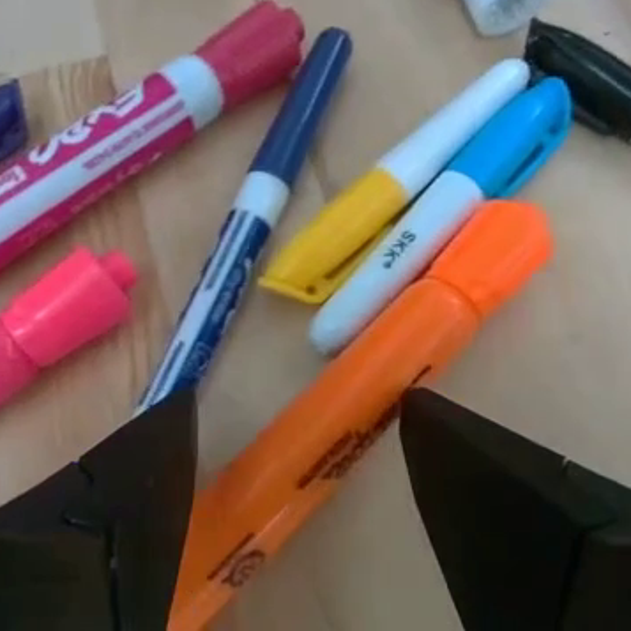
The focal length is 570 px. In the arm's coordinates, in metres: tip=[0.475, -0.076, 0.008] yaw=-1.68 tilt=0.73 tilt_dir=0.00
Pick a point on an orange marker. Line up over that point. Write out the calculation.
Orange marker: at (278, 481)
Going straight down, the gripper lands at: (306, 418)
Gap right in the image ≈ -0.005 m
Gap up in the image ≈ -0.012 m
Image right, in the arm's axes = (cos(yaw), sin(yaw)) = (cos(-1.68), sin(-1.68)) = (-0.109, -0.994)
Image up, in the arm's axes = (-sin(yaw), cos(yaw)) = (0.994, -0.109)
Move = gap right × image right + gap up × image up = -0.005 × (-0.109, -0.994) + (-0.012) × (0.994, -0.109) = (-0.011, 0.006) m
New position = tip + move = (0.475, -0.076) + (-0.011, 0.006) = (0.464, -0.070) m
Distance to move = √((-0.011)² + 0.006²) = 0.013 m
Already lined up (within 0.02 m)? 0.013 < 0.02, so yes
